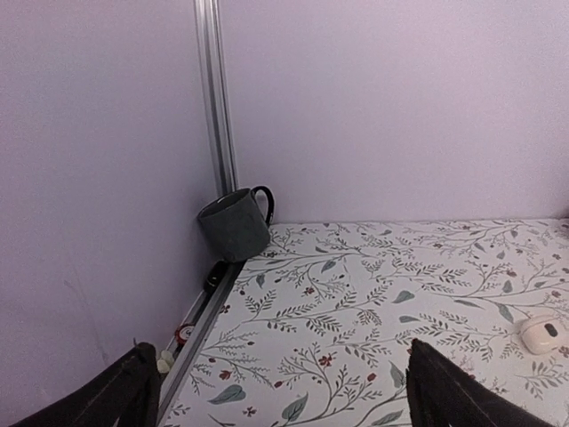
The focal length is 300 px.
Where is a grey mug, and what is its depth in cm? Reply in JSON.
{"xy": [234, 224], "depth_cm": 43.4}
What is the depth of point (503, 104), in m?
0.401
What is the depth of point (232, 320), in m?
0.331
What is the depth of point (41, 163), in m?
0.185
